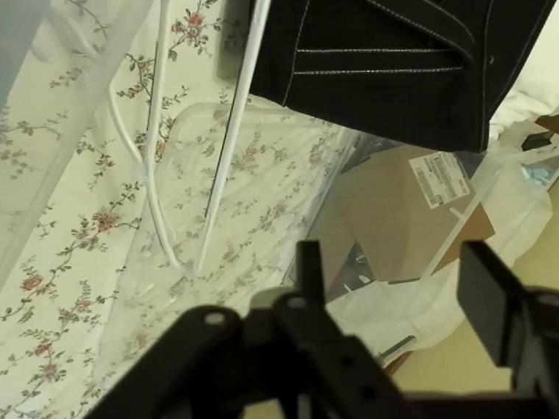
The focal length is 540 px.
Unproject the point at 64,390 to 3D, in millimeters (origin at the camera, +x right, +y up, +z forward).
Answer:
(-355, -301, 906)

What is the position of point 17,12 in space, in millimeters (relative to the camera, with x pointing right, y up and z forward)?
(-144, 109, 302)

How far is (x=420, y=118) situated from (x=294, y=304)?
626mm

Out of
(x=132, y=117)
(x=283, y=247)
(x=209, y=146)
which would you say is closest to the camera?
(x=132, y=117)

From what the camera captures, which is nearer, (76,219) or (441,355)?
(76,219)

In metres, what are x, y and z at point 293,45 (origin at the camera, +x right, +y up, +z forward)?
(0.016, 0.181, 0.595)

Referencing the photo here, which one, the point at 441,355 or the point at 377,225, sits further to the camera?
the point at 441,355

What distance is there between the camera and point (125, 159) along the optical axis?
2.237ft

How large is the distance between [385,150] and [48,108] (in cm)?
65.8

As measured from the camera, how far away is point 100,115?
61.4 centimetres

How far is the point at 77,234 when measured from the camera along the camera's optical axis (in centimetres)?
71.1

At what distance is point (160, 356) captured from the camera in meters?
0.106

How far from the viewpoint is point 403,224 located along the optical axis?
3.236 feet

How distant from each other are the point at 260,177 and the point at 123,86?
13.04 inches

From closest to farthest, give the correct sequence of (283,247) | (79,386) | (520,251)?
(79,386)
(283,247)
(520,251)

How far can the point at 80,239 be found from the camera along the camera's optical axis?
2.370ft

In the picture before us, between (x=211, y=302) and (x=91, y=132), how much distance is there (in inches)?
19.99

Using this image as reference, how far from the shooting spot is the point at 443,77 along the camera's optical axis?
2.227 ft

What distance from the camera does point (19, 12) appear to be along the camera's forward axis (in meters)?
0.301

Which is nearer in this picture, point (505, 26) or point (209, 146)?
point (505, 26)

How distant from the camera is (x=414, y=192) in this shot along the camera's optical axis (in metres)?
1.016

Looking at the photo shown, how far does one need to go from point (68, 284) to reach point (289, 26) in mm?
464

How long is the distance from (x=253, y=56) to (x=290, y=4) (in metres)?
0.071
